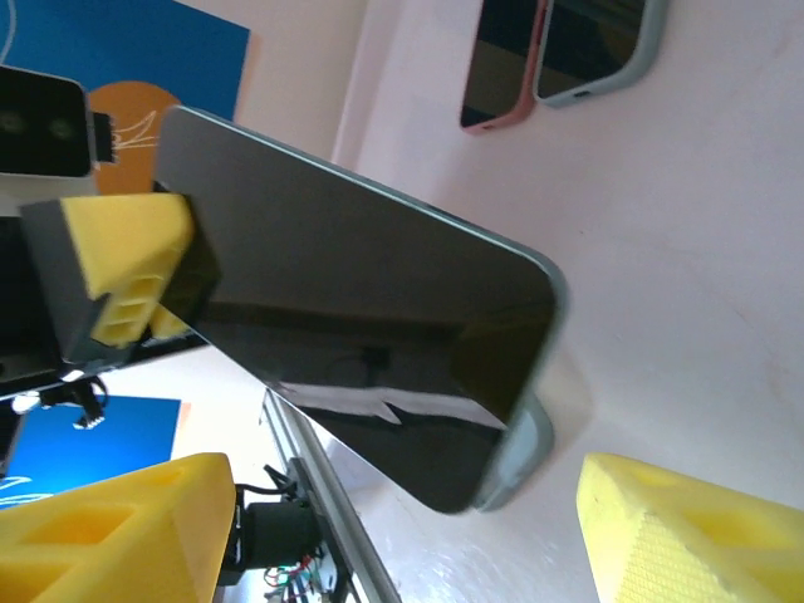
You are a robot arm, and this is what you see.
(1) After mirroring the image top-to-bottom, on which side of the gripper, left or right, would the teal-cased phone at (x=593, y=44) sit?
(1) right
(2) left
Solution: 1
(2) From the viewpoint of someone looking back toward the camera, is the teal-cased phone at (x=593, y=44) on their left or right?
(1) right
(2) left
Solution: 2
